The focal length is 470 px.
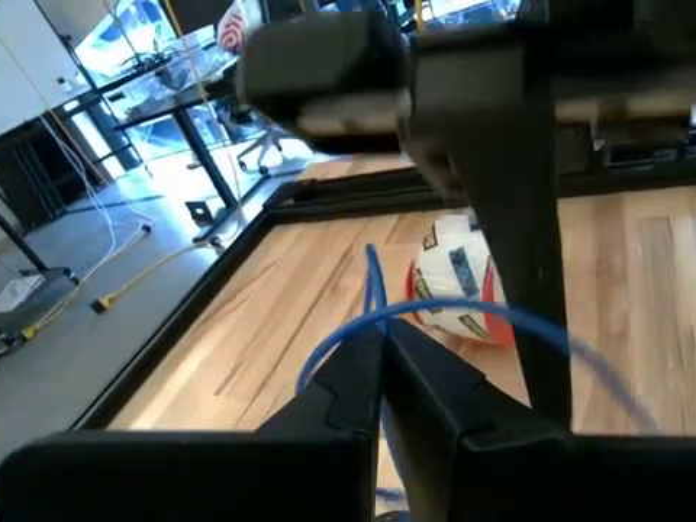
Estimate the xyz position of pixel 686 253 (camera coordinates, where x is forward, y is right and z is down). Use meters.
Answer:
(0.340, 0.242, -0.006)

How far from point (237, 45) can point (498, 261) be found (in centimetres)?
300.5

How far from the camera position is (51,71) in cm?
358.9

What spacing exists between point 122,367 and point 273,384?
0.170 metres

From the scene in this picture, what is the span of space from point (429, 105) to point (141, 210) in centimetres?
399.9

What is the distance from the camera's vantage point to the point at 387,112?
0.112 meters

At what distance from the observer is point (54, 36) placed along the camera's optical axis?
3.546 m

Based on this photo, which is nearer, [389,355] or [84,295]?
[389,355]

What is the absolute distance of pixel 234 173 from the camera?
3.227 metres

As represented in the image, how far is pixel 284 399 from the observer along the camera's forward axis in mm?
366

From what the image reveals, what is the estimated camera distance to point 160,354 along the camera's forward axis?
46.9 cm

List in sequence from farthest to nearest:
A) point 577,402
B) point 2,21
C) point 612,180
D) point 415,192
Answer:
point 2,21
point 415,192
point 612,180
point 577,402

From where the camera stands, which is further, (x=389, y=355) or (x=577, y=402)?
(x=577, y=402)

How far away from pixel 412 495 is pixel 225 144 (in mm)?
3510

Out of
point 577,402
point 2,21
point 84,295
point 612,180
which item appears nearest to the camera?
point 577,402

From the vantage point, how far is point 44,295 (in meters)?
2.818

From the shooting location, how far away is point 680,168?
1.290 feet

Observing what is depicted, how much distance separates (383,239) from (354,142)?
373 millimetres

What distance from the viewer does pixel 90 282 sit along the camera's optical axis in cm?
289.3

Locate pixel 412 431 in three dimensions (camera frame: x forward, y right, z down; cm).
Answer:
(8.0, 1.1, 2.9)

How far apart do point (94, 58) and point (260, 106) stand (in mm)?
4386

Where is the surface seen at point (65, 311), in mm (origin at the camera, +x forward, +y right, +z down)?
(2656, -1642, 291)
